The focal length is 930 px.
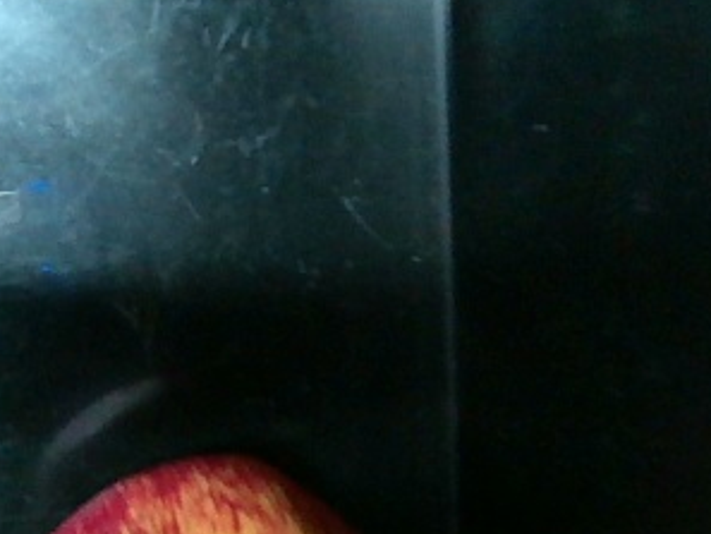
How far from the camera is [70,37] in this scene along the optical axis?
160mm

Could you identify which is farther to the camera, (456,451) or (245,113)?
(456,451)

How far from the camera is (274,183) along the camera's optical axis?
0.175 metres

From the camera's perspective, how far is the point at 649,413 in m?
0.136

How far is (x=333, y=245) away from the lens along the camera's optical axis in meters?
0.180

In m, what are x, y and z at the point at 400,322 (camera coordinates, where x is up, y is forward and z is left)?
(-0.011, 0.186, -0.009)

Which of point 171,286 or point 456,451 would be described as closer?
point 171,286

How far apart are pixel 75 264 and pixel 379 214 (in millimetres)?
58

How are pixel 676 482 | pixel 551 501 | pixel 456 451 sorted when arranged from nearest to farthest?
1. pixel 676 482
2. pixel 551 501
3. pixel 456 451

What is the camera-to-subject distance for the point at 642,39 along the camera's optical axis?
13.2cm

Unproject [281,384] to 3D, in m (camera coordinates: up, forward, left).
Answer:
(-0.023, 0.180, 0.015)

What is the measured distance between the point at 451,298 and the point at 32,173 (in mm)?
84

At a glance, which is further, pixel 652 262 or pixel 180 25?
pixel 180 25

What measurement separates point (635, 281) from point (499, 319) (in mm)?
39

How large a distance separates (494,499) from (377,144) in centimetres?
7.2

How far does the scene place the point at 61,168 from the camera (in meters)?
0.163

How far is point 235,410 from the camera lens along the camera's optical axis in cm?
17.8

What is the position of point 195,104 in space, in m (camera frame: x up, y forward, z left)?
(0.029, 0.168, 0.029)

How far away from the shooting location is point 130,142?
6.52 inches

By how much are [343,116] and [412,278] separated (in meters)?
0.034

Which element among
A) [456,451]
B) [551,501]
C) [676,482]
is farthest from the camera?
[456,451]

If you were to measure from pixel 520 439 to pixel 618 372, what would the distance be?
0.034 meters

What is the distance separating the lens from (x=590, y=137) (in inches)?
5.65
